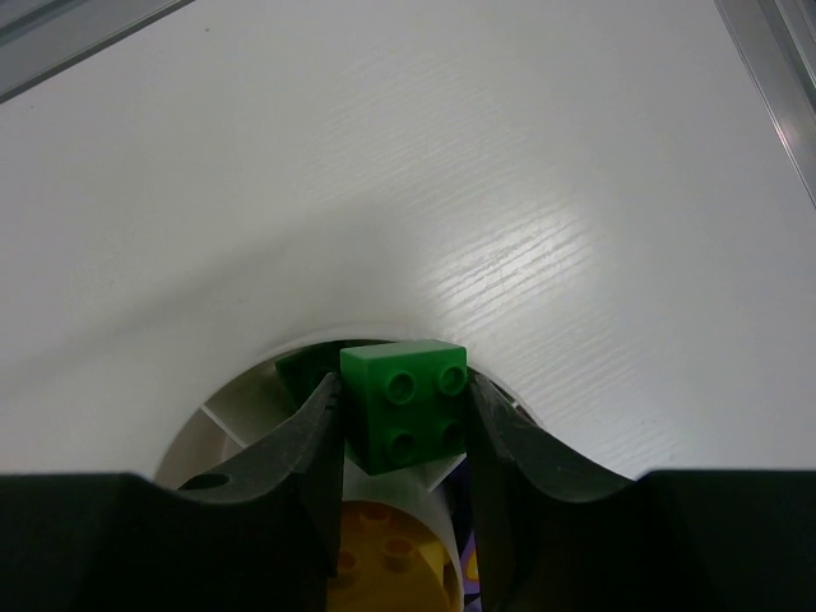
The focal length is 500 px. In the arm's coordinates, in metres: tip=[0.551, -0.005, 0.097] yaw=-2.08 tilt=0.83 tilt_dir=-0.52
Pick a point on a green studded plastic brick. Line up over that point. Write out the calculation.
Green studded plastic brick: pixel (403, 407)
Spot straight below the gripper: (407, 388)
Error right in the image: about 0.000 m
Error up in the image: about -0.001 m
Image right, in the arm's axes = (cos(yaw), sin(yaw)) = (cos(-2.08), sin(-2.08)) = (-0.487, -0.873)
Image up, in the arm's axes = (-sin(yaw), cos(yaw)) = (0.873, -0.487)
Move = error right * image right + error up * image up = 0.000 * (-0.487, -0.873) + (-0.001) * (0.873, -0.487) = (-0.001, 0.000) m
New position = tip + move = (0.551, -0.005) + (-0.001, 0.000) = (0.550, -0.005) m
Length of the move = sqrt((-0.001)^2 + 0.000^2) = 0.001 m
Already lined up (within 0.02 m)? 0.001 < 0.02, so yes
